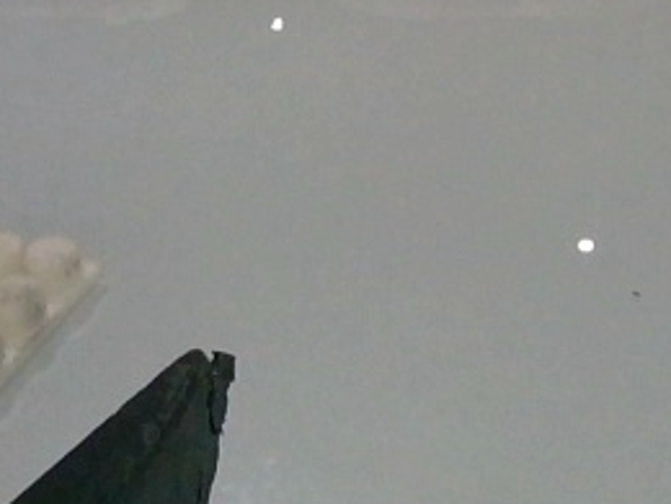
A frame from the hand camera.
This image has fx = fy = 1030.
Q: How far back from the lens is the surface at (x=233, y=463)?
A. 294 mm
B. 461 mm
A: B
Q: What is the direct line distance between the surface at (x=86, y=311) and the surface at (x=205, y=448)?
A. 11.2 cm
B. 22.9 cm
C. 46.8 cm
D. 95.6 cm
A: C
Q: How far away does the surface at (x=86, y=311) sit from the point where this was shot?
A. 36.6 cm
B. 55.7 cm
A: B
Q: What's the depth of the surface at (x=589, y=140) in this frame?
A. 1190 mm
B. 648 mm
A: B
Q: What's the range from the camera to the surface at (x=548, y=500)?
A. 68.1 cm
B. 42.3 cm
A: B
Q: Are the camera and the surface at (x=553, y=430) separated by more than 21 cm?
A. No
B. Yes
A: B
